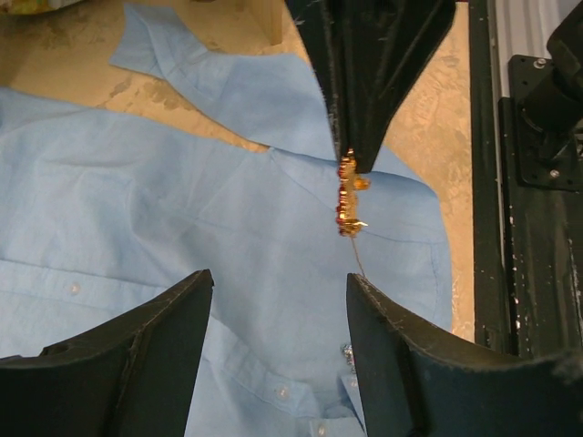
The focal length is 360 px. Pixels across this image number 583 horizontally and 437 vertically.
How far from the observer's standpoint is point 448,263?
1.218 ft

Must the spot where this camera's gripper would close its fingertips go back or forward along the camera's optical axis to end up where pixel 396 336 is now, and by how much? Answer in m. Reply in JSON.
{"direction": "back", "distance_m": 0.066}

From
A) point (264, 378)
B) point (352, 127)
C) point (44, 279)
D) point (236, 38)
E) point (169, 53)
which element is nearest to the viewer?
point (352, 127)

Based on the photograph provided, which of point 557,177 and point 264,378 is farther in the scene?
point 557,177

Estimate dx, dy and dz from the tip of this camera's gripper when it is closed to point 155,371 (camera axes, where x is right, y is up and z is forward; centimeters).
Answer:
(-2.7, -1.3, -6.0)

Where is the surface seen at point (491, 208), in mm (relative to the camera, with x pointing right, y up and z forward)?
(221, 14, 402)

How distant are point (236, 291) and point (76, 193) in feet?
0.660

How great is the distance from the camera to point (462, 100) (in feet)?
1.503

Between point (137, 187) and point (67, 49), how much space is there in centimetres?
25.4

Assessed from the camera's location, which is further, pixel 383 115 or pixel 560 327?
pixel 560 327

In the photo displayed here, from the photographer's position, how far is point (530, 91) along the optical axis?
1.475ft

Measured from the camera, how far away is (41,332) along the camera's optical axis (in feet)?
1.068

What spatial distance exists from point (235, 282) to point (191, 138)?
180 mm

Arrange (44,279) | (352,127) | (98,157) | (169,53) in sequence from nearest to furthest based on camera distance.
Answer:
1. (352,127)
2. (44,279)
3. (98,157)
4. (169,53)

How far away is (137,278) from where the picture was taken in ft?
1.143

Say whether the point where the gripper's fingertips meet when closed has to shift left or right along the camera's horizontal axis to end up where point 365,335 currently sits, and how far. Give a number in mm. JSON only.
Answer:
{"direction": "right", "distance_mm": 29}

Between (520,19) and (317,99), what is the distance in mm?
354

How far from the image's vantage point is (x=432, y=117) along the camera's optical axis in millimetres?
445

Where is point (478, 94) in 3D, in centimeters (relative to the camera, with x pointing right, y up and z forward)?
(23.9, 16.8, 46.4)

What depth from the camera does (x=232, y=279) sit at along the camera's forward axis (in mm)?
350

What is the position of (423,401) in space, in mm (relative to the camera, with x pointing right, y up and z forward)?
(22, -32, 62)

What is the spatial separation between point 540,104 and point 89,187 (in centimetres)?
51.1

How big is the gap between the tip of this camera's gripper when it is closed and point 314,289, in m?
0.210

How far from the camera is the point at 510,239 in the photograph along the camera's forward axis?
0.385 m

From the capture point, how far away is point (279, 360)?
31.9 centimetres

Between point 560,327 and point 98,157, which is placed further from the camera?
point 98,157

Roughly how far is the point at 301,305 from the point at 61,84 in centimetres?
40.6
